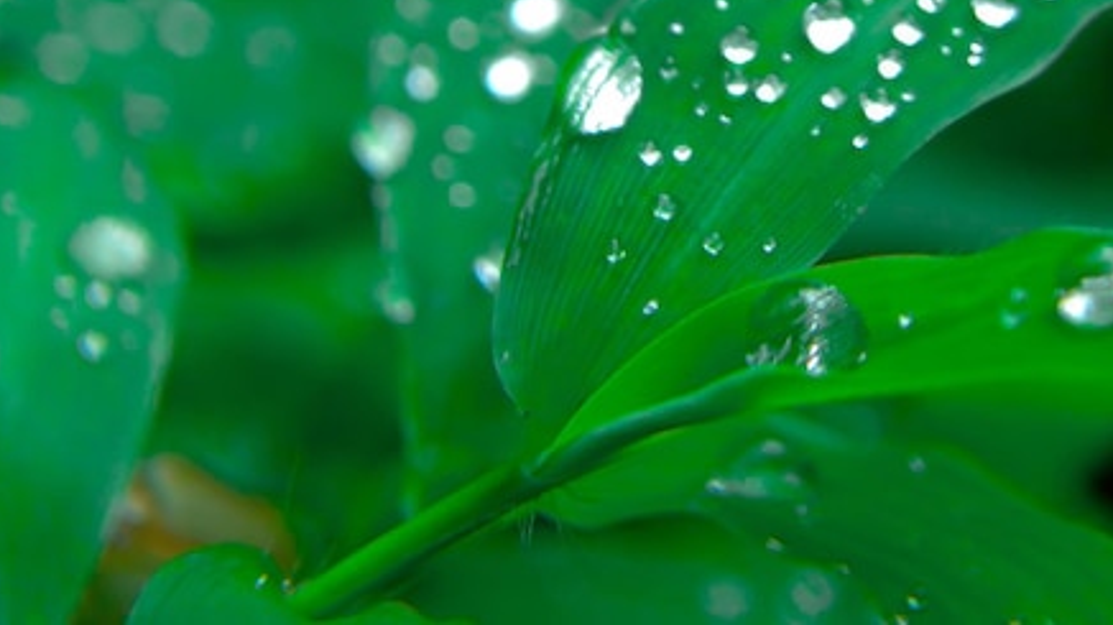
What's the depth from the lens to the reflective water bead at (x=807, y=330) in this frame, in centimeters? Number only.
7.8
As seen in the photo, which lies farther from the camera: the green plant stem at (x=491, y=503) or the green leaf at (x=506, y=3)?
green leaf
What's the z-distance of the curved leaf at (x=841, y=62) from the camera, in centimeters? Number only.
8.6
